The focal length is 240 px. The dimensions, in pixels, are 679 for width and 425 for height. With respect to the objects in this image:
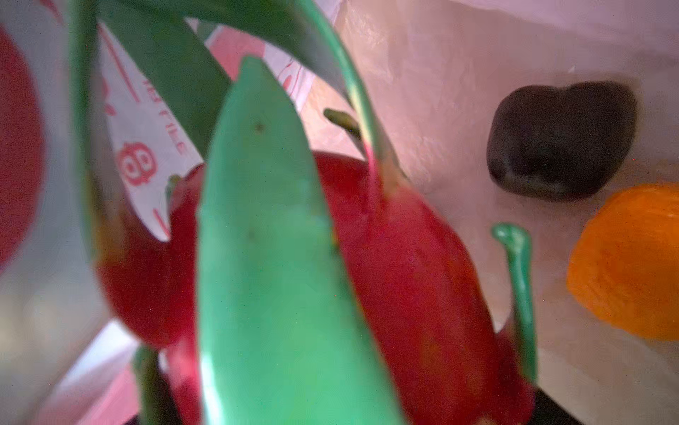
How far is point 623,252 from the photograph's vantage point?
115 millimetres

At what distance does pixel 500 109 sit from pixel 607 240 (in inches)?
3.77

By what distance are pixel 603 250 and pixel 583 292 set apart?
2.2 cm

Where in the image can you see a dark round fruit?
(562, 140)

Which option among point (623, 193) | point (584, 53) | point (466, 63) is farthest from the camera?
point (466, 63)

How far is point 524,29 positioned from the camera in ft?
0.573

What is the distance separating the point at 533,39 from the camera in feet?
0.555

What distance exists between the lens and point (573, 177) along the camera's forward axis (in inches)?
5.22

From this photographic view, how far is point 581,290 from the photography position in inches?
4.82

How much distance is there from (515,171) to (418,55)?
0.150 meters

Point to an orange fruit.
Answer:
[632, 265]

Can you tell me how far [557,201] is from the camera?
0.454 ft

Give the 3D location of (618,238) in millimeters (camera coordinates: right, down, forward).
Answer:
(134, 14, 117)

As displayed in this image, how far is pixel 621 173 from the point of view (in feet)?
0.418

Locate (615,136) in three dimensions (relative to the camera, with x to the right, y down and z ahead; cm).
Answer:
(14.5, -3.7, 12.7)

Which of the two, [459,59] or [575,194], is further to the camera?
[459,59]

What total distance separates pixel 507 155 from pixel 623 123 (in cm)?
5.3

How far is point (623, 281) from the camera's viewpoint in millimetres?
113

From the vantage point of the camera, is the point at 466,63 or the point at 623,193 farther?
the point at 466,63
